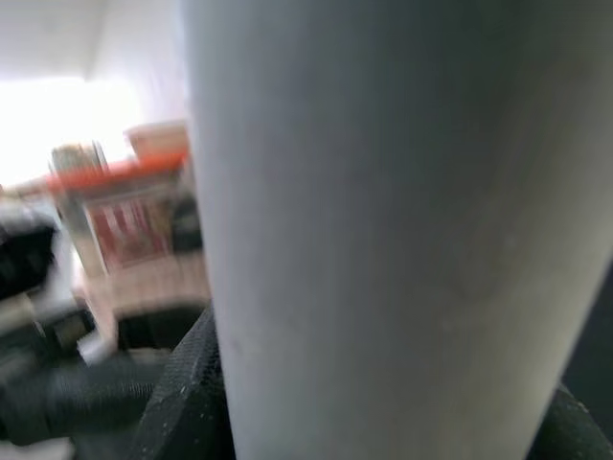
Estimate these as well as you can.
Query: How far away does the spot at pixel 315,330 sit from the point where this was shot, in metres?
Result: 0.052
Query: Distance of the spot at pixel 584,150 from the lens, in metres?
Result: 0.043
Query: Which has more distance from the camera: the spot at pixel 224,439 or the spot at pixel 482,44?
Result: spot at pixel 224,439
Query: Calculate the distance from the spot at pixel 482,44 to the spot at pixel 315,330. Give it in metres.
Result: 0.038
